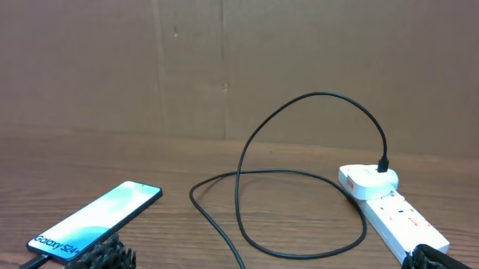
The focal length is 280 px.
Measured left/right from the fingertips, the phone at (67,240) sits 0.251 m to the left.
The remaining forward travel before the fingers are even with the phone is 0.189 m.
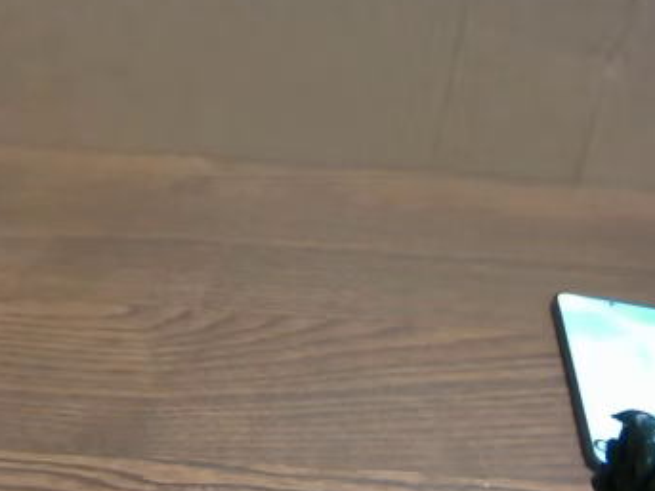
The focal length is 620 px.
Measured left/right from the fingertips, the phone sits 0.213 m to the right.
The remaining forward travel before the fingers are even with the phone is 0.220 m.
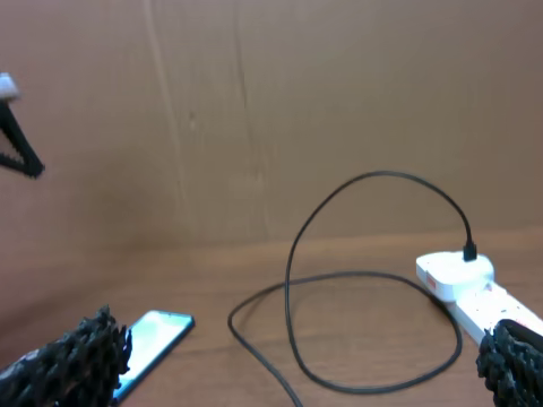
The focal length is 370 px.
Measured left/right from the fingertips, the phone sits 0.186 m to the left.
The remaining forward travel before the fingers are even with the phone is 0.267 m.
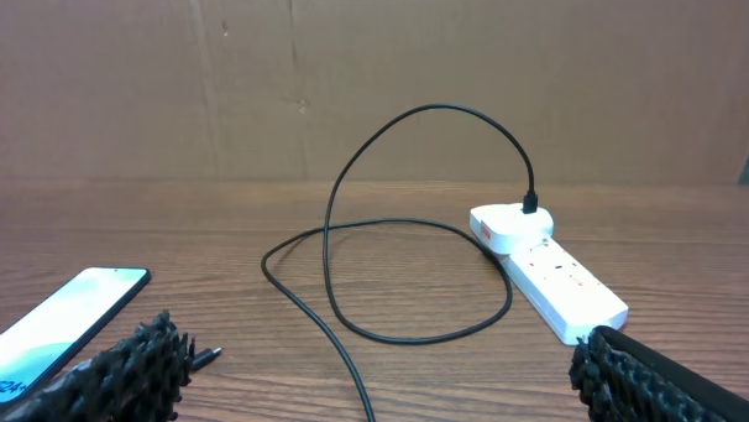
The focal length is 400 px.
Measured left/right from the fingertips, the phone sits 0.292 m to the left.
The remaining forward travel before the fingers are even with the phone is 0.188 m.
